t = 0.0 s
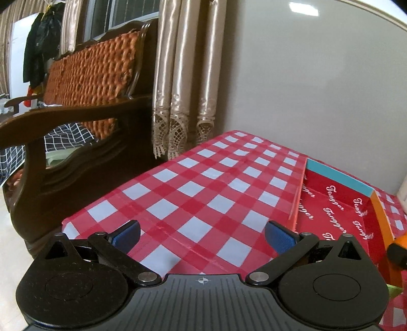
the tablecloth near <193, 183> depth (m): 0.312
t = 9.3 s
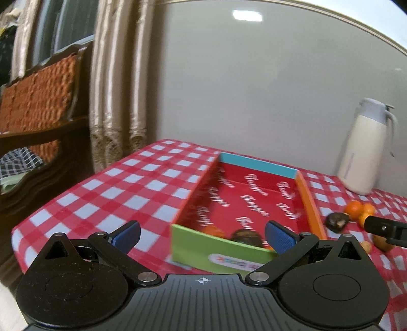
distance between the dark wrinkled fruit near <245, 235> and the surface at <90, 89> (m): 0.668
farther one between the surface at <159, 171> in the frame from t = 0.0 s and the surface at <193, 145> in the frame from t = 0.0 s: surface at <193, 145> in the frame from t = 0.0 s
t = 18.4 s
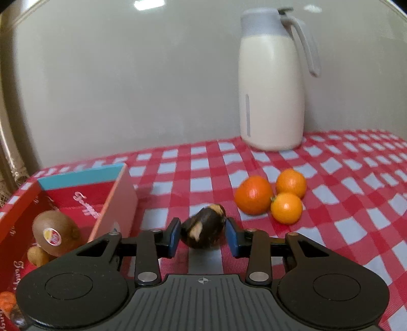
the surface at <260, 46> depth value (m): 0.247
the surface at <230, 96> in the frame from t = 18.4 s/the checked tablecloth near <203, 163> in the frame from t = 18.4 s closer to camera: checked tablecloth near <203, 163> in the frame from t = 18.4 s
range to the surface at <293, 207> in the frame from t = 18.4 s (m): 0.170
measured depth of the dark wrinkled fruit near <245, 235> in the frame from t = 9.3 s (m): 0.212
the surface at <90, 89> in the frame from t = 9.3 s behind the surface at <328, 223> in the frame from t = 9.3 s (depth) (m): 0.263
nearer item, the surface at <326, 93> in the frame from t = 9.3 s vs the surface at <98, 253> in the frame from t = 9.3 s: surface at <98, 253> in the frame from t = 9.3 s
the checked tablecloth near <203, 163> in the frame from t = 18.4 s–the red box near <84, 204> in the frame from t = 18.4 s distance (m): 0.204
